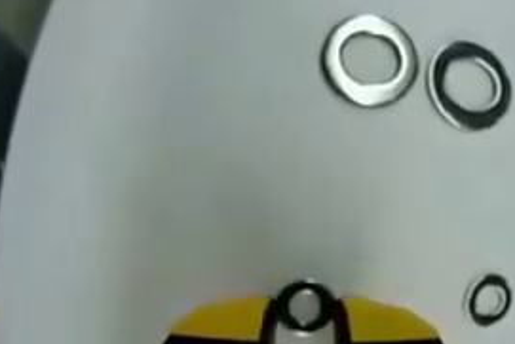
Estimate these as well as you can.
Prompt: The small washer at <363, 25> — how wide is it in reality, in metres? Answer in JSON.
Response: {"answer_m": 0.035}

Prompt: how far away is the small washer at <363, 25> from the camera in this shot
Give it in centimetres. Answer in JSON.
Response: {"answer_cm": 14.6}

